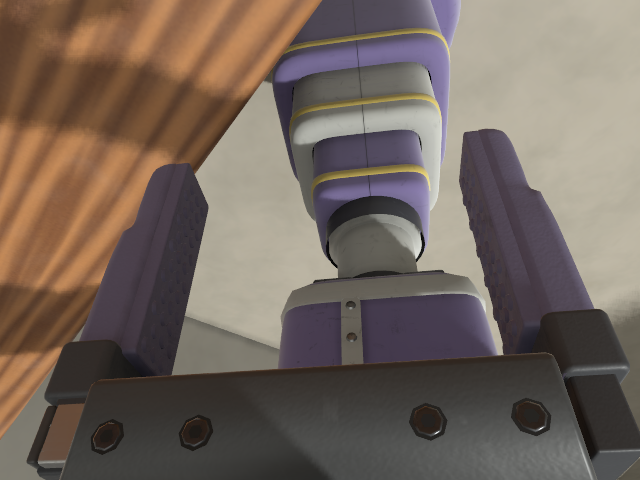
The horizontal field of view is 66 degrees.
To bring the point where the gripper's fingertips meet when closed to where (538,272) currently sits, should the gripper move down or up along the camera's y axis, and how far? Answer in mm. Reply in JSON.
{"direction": "down", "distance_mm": 24}

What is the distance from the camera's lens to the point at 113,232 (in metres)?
0.446

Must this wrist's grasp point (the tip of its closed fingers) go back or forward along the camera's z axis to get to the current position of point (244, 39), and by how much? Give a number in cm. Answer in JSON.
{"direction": "forward", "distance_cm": 18.0}

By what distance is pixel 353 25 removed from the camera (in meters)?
0.710

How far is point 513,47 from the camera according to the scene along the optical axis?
1199mm

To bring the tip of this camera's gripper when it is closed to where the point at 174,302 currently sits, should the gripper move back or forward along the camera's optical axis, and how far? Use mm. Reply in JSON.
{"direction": "back", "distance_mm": 20}

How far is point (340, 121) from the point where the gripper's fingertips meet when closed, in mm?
509

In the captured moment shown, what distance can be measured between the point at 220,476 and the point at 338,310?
1.284 ft

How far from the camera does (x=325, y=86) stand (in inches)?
26.27

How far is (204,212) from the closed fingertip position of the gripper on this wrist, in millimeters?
35

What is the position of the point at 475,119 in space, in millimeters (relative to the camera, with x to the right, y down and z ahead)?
(432, -334, 1356)

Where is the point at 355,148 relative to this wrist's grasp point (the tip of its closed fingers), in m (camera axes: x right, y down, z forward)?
(0.043, -0.097, 0.487)

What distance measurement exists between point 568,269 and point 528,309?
1.1 centimetres

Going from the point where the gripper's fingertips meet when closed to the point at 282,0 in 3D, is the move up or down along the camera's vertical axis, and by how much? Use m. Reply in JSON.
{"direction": "up", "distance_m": 0.124}

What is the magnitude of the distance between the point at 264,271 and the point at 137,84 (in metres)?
1.563

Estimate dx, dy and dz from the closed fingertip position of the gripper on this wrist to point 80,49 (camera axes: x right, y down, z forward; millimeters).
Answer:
(-156, -104, 185)

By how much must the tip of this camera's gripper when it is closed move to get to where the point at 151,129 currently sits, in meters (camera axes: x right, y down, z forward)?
(-0.126, -0.063, 0.231)

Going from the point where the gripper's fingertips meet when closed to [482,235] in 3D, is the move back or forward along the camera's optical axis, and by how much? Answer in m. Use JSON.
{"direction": "back", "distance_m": 0.022}

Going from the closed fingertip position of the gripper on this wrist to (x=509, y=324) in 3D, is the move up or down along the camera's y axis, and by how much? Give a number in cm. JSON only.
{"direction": "down", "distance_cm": 3.4}

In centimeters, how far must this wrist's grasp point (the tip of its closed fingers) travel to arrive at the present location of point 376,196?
44.7
